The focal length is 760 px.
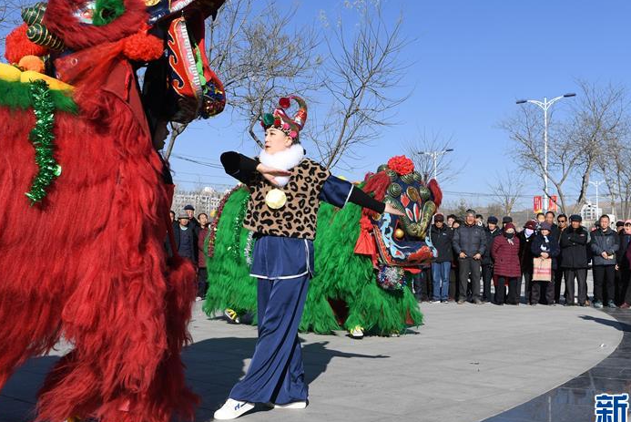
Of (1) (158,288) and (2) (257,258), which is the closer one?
(1) (158,288)

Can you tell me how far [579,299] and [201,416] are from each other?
10.8 metres

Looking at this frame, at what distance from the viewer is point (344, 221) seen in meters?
8.43

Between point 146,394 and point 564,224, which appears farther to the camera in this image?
point 564,224

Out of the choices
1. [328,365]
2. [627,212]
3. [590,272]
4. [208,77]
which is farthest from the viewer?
[627,212]

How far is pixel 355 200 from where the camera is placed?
4.84 m

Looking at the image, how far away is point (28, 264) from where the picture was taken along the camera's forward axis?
138 inches

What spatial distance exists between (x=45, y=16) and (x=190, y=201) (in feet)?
104

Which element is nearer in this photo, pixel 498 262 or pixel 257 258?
pixel 257 258

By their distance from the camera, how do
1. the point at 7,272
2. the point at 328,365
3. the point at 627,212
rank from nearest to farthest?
the point at 7,272
the point at 328,365
the point at 627,212

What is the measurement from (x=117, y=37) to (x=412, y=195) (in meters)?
4.71

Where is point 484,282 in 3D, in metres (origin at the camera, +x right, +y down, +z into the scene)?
(3.32, 1.39, 14.88)

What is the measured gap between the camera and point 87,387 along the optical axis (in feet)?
12.6

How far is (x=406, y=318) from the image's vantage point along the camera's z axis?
29.2 feet

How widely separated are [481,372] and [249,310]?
370 cm

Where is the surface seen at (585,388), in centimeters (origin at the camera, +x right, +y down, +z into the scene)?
(201, 132, 565)

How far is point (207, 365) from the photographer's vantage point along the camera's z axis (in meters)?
6.59

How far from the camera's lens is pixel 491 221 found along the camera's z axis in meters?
14.6

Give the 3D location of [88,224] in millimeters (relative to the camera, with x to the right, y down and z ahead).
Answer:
(-1090, 65, 3671)

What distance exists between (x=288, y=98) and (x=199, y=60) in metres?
1.01

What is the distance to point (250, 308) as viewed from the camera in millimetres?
9127

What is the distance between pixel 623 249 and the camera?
13.7 meters

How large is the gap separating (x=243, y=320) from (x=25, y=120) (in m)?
6.97
